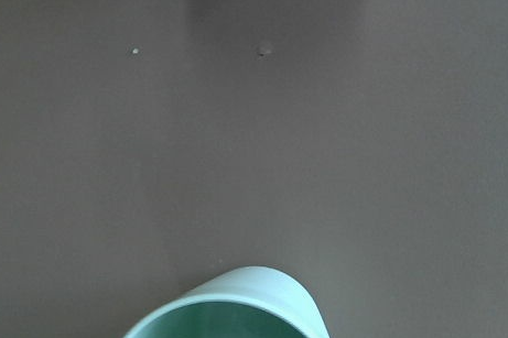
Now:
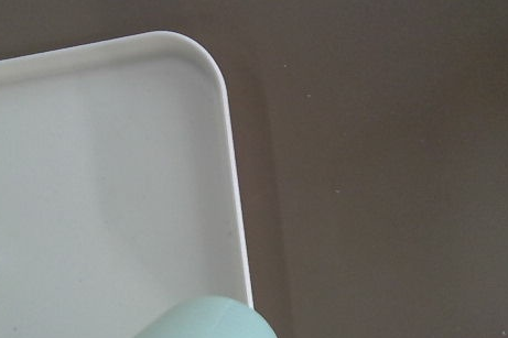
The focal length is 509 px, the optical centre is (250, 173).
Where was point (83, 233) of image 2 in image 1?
out of view
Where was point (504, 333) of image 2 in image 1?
out of view
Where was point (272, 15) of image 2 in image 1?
out of view
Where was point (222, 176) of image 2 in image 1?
out of view
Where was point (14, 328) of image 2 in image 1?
out of view
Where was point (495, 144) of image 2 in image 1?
out of view
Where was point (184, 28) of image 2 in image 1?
out of view
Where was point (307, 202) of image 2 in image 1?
out of view
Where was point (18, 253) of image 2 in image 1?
out of view
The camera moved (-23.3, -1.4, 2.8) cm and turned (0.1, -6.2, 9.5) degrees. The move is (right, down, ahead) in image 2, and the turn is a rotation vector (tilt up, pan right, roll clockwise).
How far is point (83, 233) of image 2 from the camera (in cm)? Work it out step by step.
Same point in image 1: out of view, so can't triangulate
Estimated depth ~ 28.7 cm
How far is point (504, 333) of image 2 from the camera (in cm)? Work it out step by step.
Same point in image 1: out of view, so can't triangulate
Estimated depth ~ 23.8 cm
